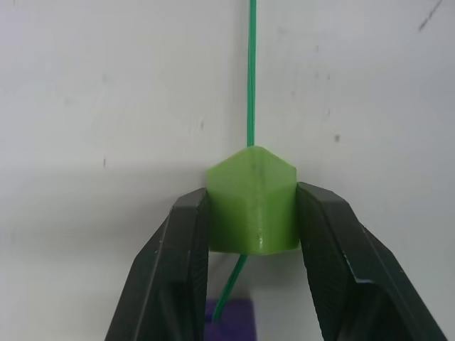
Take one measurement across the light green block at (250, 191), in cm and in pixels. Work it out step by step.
True size ~ 3.3 cm
Endpoints: (249, 146), (253, 254)
Size in the image = sqrt((253 - 249)**2 + (254 - 146)**2) = 108 px
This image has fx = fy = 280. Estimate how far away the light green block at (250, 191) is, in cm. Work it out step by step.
Depth = focal length * true size / size in the image = 280 * 3.3 / 108 = 8.6 cm
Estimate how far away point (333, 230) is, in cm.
6.7
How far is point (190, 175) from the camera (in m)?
0.10
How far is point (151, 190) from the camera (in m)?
0.10
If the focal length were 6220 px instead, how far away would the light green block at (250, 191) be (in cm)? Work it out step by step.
Depth = focal length * true size / size in the image = 6220 * 3.3 / 108 = 190.1 cm
